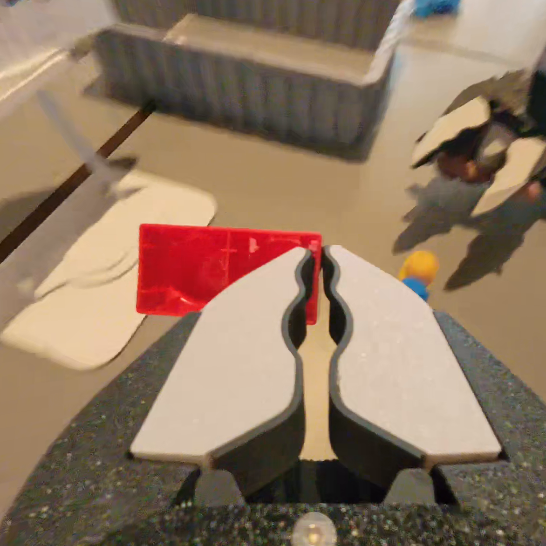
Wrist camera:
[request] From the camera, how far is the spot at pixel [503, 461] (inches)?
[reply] roughly 2.3 inches
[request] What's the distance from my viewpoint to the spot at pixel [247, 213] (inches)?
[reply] roughly 17.8 inches
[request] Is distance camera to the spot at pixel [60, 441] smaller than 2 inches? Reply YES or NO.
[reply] NO
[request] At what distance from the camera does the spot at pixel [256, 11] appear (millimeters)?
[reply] roughly 658 millimeters
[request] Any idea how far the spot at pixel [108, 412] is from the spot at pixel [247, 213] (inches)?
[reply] roughly 15.3 inches
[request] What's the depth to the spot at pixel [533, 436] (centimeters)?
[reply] roughly 6.2 centimeters
